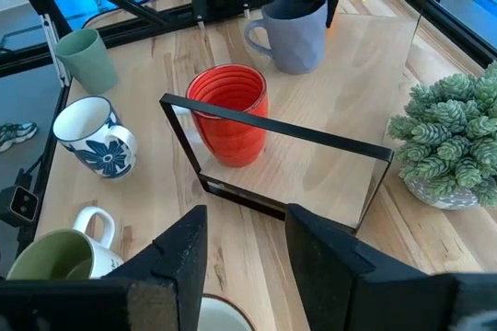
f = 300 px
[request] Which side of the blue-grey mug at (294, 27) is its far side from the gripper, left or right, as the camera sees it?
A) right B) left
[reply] A
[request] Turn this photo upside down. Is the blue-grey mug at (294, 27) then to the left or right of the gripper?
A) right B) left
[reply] B
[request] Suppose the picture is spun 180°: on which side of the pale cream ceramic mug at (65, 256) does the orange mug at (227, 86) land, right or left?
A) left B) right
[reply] A
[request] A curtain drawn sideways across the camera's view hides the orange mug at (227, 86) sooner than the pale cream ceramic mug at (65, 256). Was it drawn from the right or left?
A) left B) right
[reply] B
